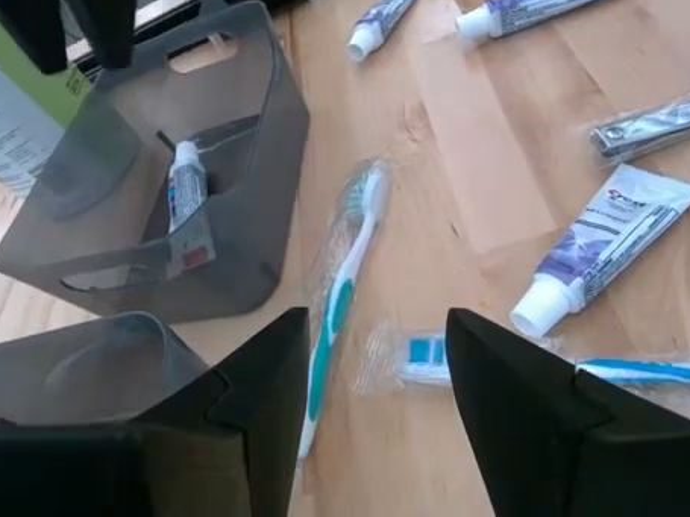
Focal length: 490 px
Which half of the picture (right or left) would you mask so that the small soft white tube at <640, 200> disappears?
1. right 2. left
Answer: 1
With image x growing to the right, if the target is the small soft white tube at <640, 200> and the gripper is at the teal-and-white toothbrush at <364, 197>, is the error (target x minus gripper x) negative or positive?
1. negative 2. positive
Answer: 2
